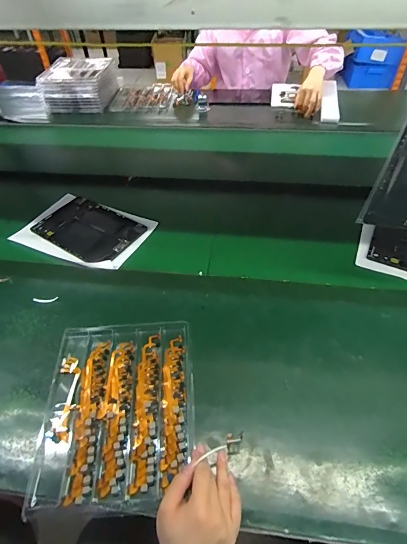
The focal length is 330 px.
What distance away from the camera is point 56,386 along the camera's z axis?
535 mm

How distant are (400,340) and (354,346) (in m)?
0.095

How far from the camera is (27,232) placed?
0.787 metres

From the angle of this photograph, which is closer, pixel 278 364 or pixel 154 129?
pixel 278 364

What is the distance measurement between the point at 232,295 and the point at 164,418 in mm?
247

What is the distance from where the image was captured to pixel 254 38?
53.26 inches

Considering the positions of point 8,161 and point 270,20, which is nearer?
point 270,20

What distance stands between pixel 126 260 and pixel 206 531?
19.36 inches

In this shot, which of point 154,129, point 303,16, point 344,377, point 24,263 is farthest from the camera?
point 154,129

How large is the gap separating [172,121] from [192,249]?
0.653 m

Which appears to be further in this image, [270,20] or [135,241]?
[135,241]

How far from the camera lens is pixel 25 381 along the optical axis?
1.776ft

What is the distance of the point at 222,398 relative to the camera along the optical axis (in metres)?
0.512

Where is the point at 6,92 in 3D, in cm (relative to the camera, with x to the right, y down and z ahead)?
(-85.9, -78.2, 144.6)

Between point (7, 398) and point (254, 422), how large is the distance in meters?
0.388

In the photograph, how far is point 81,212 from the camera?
0.831 metres

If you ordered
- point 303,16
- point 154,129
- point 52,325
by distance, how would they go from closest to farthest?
point 303,16, point 52,325, point 154,129

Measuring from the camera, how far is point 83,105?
4.051 ft

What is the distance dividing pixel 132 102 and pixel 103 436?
122.1 cm

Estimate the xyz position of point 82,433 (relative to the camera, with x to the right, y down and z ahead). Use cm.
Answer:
(-17.8, 23.6, 48.7)

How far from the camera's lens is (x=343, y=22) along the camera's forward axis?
0.339 meters

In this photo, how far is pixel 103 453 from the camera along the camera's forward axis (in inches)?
18.35

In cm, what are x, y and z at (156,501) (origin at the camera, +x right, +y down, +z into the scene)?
(-6.2, 30.0, 43.5)
